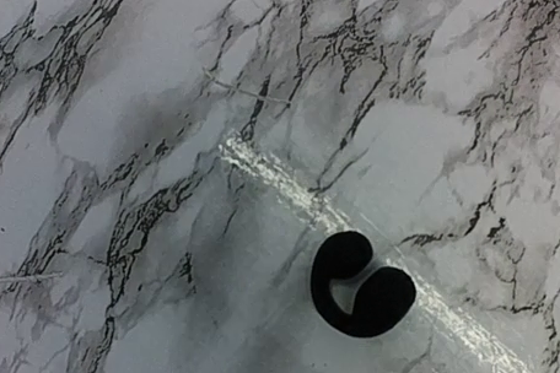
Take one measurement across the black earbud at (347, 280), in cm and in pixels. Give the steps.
Actual size ≈ 2.6 cm
Endpoints: (317, 253), (396, 324)
Apparent size = √((396 − 317)² + (324 − 253)²) = 106 px
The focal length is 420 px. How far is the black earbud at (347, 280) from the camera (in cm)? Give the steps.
Distance from the camera = focal length × actual size ÷ apparent size = 420 × 2.6 ÷ 106 = 10.3 cm
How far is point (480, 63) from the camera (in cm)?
10.9
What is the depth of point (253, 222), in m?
0.110
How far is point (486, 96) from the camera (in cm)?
10.8
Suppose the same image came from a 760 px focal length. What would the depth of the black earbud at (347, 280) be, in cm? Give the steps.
Distance from the camera = focal length × actual size ÷ apparent size = 760 × 2.6 ÷ 106 = 18.6 cm
